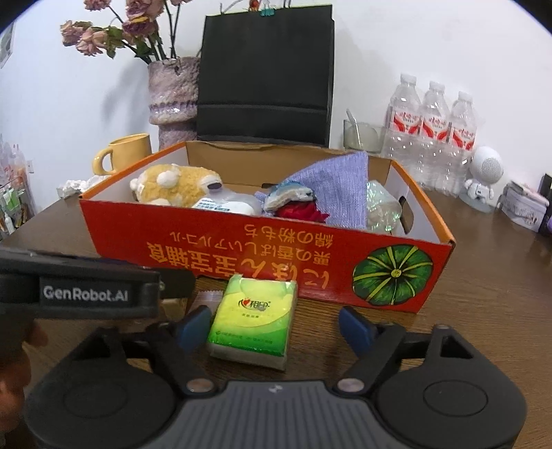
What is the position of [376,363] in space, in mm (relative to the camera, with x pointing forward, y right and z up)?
(65, 29, -33)

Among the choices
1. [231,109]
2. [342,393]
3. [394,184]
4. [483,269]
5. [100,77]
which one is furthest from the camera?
[100,77]

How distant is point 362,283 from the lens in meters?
0.180

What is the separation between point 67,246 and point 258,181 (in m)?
0.295

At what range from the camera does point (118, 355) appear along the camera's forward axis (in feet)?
0.211

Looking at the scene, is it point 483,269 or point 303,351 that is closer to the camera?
point 303,351

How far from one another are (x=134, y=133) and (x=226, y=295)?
71.2 centimetres

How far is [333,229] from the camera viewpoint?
0.158m

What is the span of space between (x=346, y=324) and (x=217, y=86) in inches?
18.44

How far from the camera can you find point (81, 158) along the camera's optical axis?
2.456 feet

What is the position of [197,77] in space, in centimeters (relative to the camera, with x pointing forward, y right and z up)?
(43.9, -16.9, 36.3)

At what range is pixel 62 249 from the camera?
0.800 ft

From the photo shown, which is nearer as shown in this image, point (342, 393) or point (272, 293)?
point (342, 393)

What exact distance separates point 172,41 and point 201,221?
455 millimetres

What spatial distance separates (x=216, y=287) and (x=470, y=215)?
17.97 inches

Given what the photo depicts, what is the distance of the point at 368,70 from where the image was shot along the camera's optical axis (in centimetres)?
40.4

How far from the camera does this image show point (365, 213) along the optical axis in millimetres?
233

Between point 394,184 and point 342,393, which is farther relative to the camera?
point 394,184

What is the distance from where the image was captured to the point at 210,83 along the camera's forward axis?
15.94 inches

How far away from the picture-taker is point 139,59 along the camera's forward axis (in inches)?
19.69

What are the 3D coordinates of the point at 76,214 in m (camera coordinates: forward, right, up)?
(0.321, -0.324, 0.056)

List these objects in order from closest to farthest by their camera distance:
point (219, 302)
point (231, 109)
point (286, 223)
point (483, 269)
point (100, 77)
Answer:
point (286, 223)
point (219, 302)
point (483, 269)
point (231, 109)
point (100, 77)

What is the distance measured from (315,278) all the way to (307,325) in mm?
35
